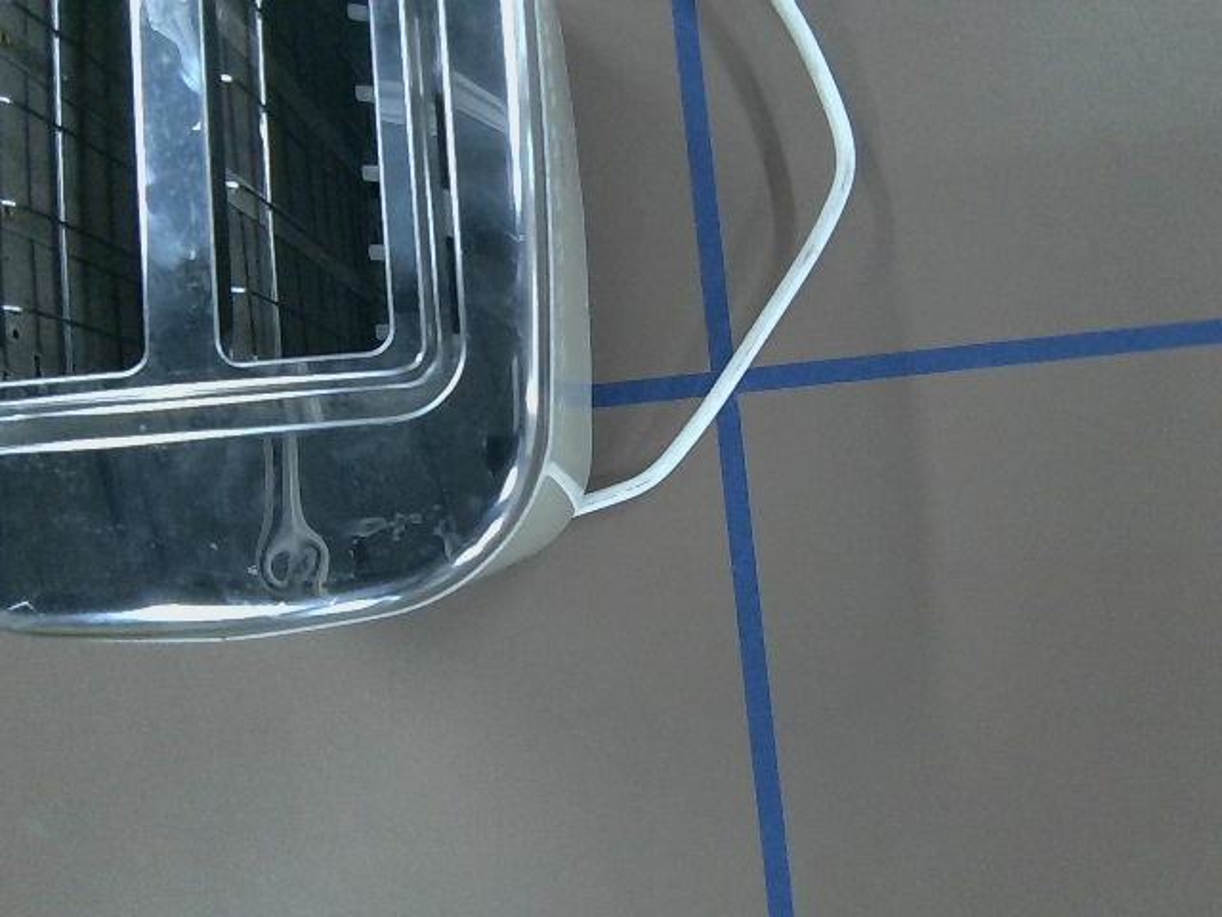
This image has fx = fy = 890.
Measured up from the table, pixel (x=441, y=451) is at 179 mm.
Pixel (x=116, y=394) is 179 mm above the table.
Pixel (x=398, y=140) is 178 mm above the table.
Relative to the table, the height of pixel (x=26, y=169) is 156 mm.
